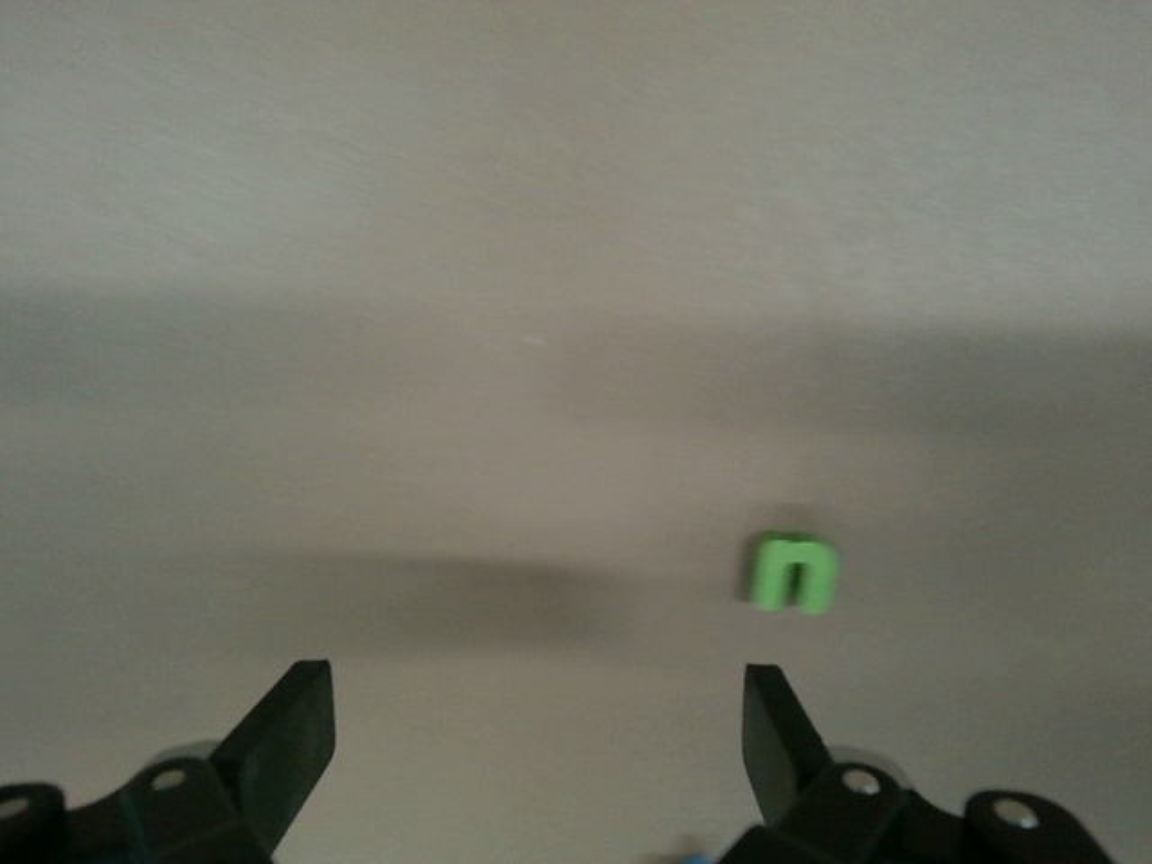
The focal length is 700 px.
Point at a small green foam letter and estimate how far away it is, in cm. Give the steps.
Pixel: (794, 566)
Opposite edges: (753, 569), (836, 576)
Span in the image = √((836 − 753)² + (576 − 569)²) = 83 px
Actual span ≈ 2.5 cm
Depth = focal length × actual span / span in the image = 700 × 2.5 / 83 = 21.1 cm
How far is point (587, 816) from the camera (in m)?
0.240
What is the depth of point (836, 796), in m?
0.101
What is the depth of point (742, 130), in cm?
18.8
